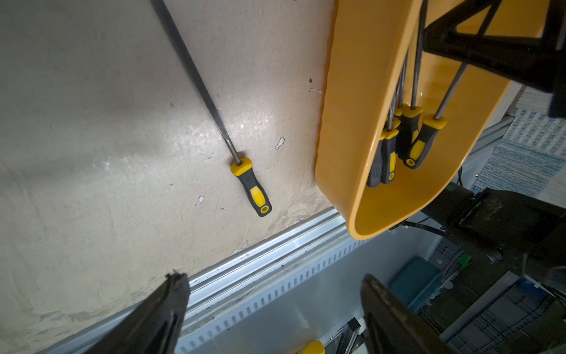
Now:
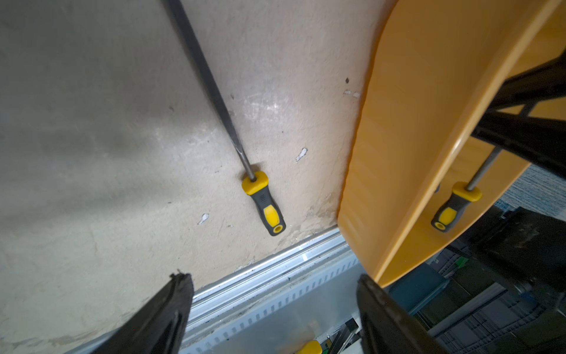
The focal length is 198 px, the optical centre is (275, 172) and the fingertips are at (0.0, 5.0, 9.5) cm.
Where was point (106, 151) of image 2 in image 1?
[123, 139]
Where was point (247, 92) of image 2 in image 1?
[229, 91]
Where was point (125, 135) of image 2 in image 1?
[137, 127]
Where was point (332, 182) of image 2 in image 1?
[310, 168]
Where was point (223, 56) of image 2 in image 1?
[209, 65]
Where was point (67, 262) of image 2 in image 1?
[89, 236]
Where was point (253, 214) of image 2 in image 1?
[243, 198]
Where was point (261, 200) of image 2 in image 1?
[247, 181]
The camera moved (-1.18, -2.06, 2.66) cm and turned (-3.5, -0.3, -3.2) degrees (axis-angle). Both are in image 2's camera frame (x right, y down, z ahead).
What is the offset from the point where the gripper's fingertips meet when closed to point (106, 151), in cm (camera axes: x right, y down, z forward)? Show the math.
Match in image 1: (123, 139)
Lens distortion: small
Corrected for the turn = (123, 139) rotated by (3.5, 0.3, 3.2) degrees = (125, 118)
Parallax in y = 118 - 151 = -33 px
Pixels from centre = 118 - 172 = -54 px
Depth = (focal length * move down - pixels from centre * move ahead) / parallax = (198 * (-2.06) - (-54) * 2.66) / (-33) = (-407.88 - (-143.64)) / (-33) = -264.24 / (-33) = 8.0 cm
Right of the camera = (x - centre x) * depth / focal length = (106 - 275) * 8.0 / 198 = -6.8 cm
Down from the camera = (y - centre y) * depth / focal length = (151 - 172) * 8.0 / 198 = -0.8 cm
From the fingertips = (right, down, depth) - fingertips = (-6.8, -0.8, 8.0) - (0.0, 5.0, 9.5) = (-6.8, -5.8, -1.5) cm
Between the fingers? no
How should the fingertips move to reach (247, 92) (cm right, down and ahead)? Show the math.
Match in image 1: (229, 91)
Lens distortion: small, but non-square pixels can throw off triangulation
Depth ~ 9.8 cm
Right of the camera ~ -1.4 cm
Down from the camera ~ -3.7 cm
From the fingertips = (right, down, depth) - fingertips = (-1.4, -3.7, 9.8) - (0.0, 5.0, 9.5) = (-1.4, -8.7, 0.3) cm
Between the fingers? no
